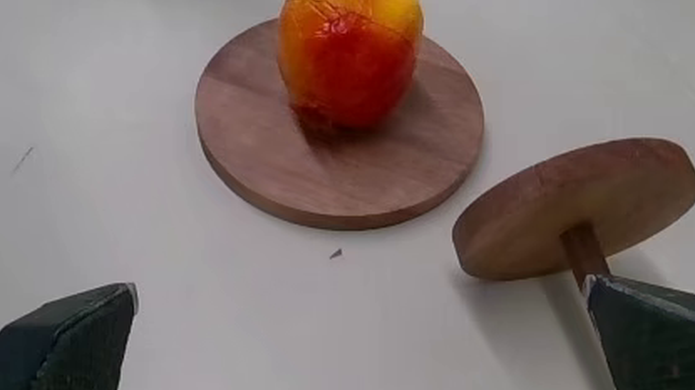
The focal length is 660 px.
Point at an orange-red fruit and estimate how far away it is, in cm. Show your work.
Position in the image: (350, 22)
Opposite edges: (279, 35), (415, 54)
Size in the image = √((415 − 279)² + (54 − 35)²) = 137 px
Actual size ≈ 5.9 cm
Depth = focal length × actual size ÷ size in the image = 660 × 5.9 ÷ 137 = 28.4 cm
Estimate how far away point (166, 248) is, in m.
0.289
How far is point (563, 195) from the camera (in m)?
0.213
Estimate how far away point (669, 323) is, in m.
0.083
